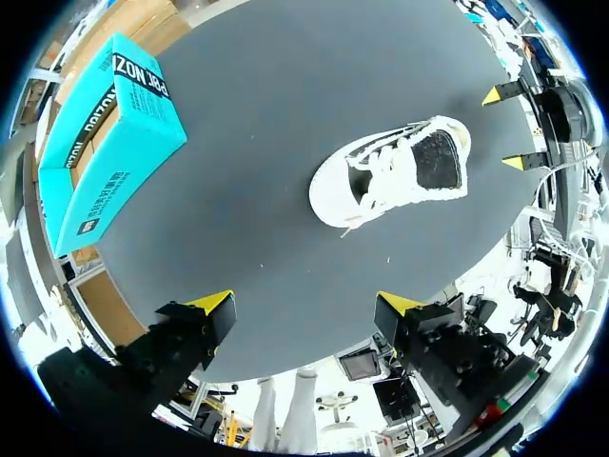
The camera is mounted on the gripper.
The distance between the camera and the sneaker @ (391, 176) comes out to 18.7 cm.
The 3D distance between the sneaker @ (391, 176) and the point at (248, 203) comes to 18.7 cm.
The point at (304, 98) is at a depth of 24.3 cm.
